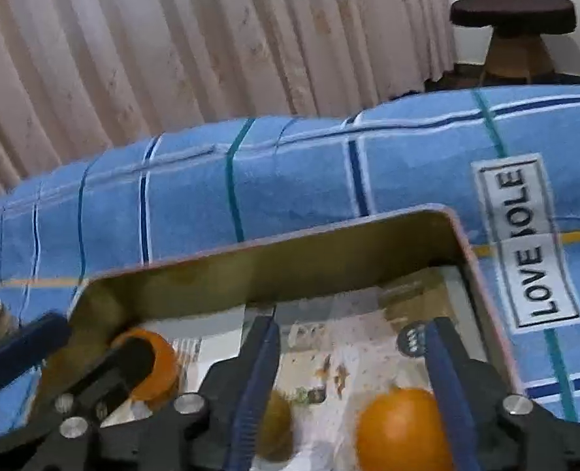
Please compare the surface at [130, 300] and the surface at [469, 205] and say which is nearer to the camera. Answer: surface at [469, 205]
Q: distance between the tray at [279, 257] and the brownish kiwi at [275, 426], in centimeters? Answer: 7.9
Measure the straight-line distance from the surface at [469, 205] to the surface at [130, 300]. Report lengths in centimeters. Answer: 19.2
